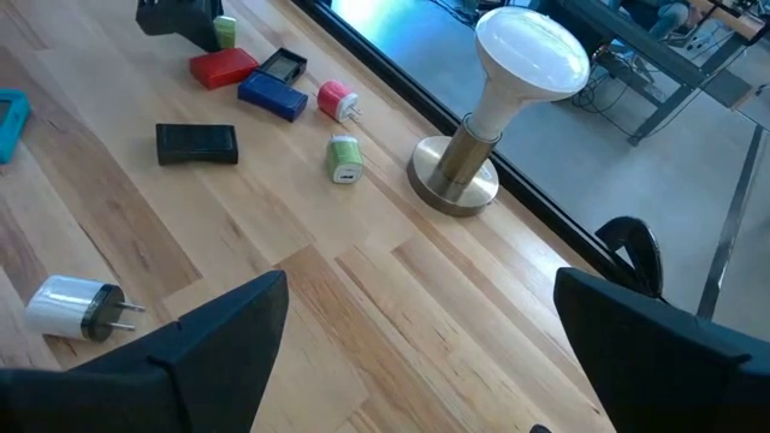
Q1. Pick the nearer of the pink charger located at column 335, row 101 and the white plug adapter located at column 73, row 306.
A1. white plug adapter

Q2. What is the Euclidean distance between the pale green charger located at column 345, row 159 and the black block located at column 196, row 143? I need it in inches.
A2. 5.0

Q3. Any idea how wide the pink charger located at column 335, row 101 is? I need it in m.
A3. 0.045

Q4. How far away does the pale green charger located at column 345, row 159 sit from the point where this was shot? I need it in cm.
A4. 35.6

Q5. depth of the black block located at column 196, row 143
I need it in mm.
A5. 324

